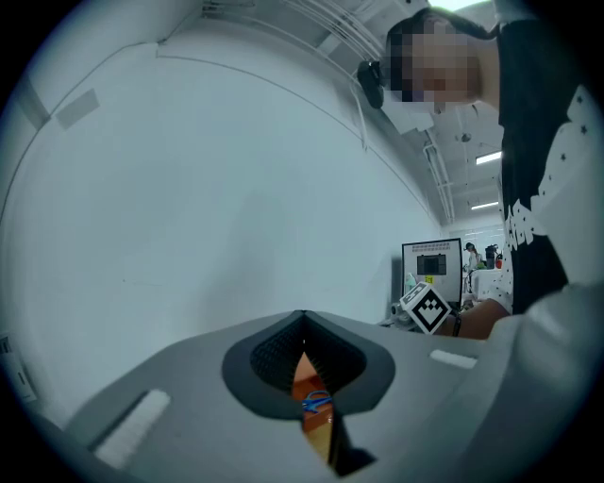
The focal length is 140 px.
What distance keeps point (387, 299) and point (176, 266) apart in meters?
1.26

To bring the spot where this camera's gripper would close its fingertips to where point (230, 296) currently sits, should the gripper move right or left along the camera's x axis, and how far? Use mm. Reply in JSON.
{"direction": "left", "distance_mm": 235}

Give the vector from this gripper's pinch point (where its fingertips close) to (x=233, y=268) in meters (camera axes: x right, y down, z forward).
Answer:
(-0.228, 0.039, 0.322)

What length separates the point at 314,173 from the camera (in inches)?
26.80

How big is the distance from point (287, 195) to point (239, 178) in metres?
0.20

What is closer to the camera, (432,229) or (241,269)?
(241,269)

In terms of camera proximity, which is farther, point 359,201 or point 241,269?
point 359,201

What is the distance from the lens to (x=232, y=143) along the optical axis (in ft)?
1.53

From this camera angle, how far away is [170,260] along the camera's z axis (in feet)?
1.08

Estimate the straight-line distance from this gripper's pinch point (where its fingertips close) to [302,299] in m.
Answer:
0.48

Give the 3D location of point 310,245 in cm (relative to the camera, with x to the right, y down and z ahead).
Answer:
(4.1, 2.5, 61.1)

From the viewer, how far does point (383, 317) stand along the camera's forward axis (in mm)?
911

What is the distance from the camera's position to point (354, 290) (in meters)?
0.74

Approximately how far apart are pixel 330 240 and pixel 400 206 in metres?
1.20

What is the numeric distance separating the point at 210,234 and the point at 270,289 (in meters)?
0.27

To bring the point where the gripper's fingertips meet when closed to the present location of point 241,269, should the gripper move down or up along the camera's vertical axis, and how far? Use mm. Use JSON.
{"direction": "down", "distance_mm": 44}

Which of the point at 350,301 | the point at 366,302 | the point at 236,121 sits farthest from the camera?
the point at 366,302

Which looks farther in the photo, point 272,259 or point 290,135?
point 290,135

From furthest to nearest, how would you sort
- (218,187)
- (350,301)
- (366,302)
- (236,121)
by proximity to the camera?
1. (366,302)
2. (350,301)
3. (236,121)
4. (218,187)

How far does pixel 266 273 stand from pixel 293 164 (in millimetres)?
490

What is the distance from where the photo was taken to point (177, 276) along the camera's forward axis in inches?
13.21

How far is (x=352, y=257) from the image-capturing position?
76.0cm

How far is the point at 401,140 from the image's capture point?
208.6 cm

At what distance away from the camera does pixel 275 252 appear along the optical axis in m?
0.52

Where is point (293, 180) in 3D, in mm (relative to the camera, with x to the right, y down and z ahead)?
(-37, -262, 602)

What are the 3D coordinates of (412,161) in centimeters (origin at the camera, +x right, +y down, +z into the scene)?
(236.7, -166.6, 235.1)

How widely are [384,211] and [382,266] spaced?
45.3 cm
